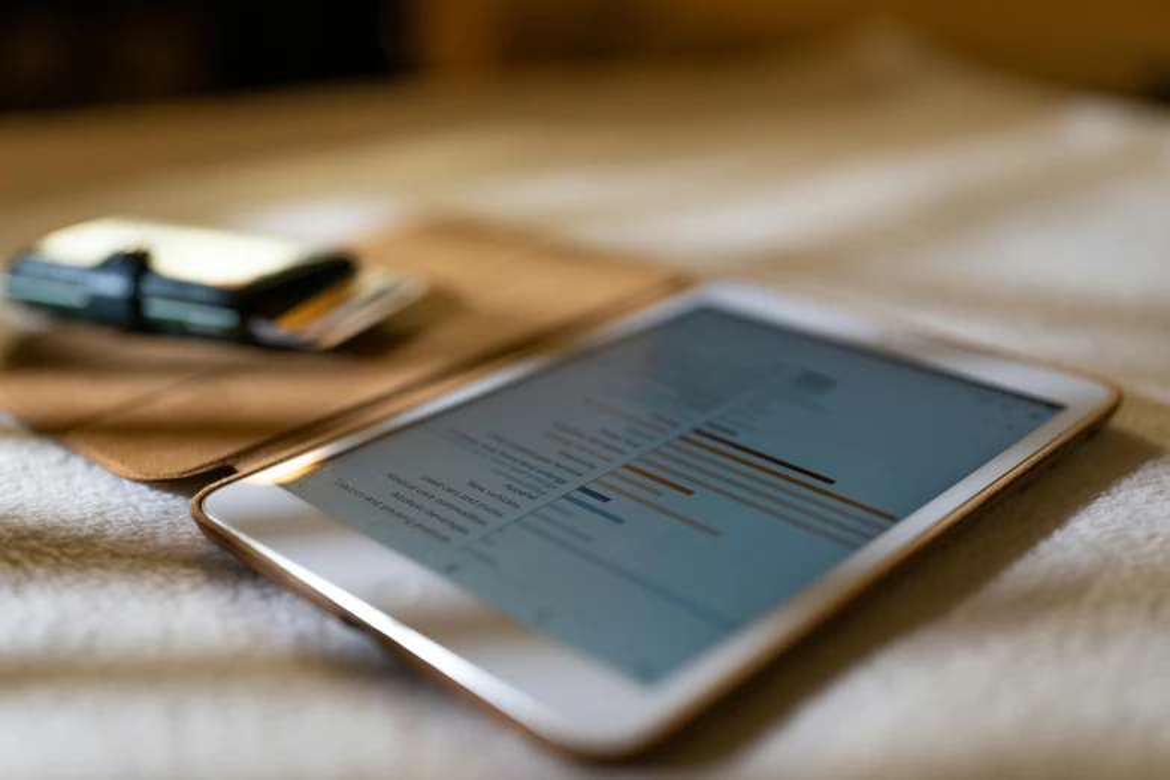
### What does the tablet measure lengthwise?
approximately 0.210 meters

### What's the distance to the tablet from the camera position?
approximately 0.373 meters

